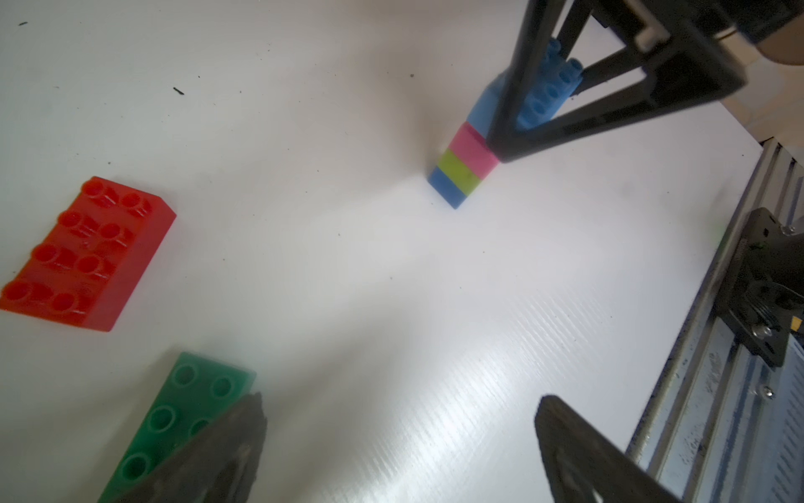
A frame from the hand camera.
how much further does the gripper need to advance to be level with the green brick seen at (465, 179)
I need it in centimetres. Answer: 12.9 cm
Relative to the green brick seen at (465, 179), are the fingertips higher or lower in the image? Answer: Lower
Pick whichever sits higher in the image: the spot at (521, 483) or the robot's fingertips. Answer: The robot's fingertips
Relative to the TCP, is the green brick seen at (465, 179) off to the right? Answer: Yep
